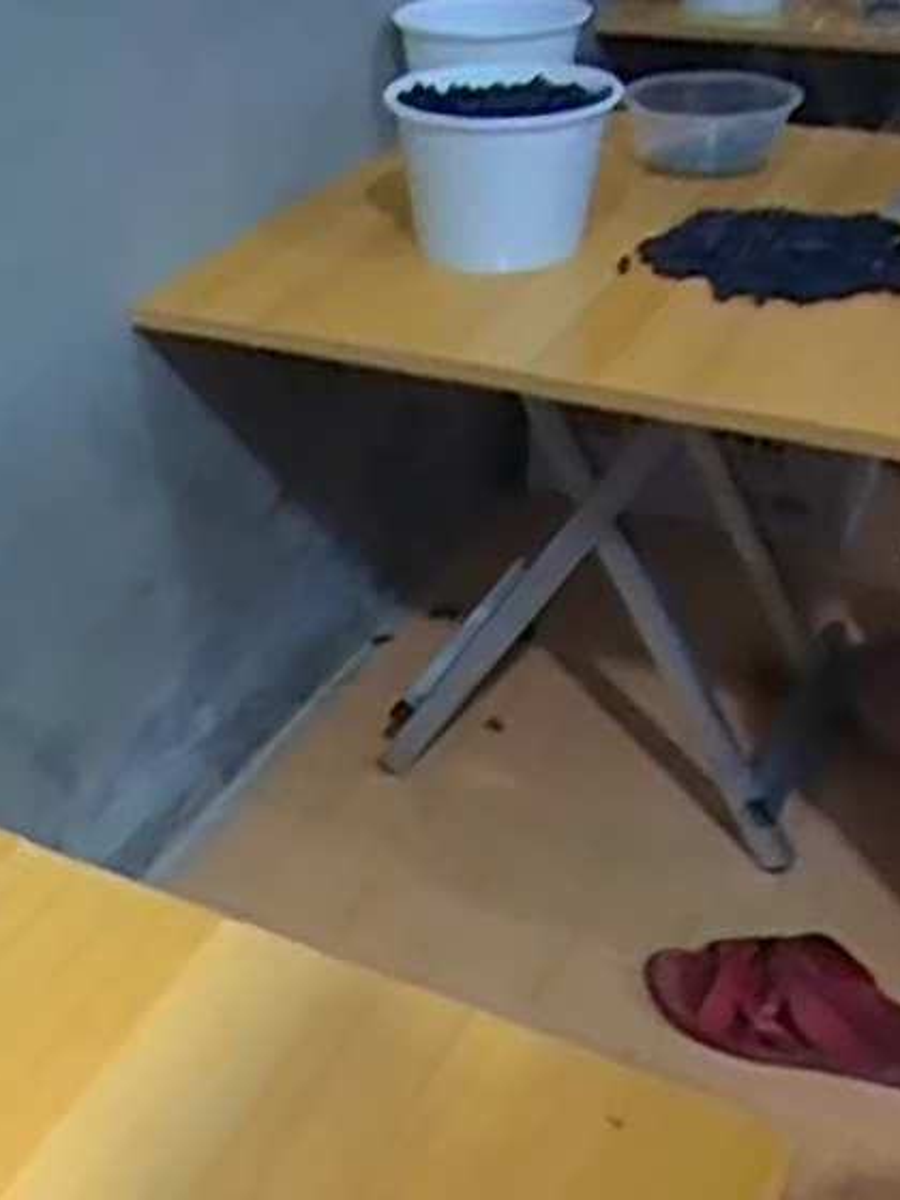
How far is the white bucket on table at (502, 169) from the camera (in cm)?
115.0
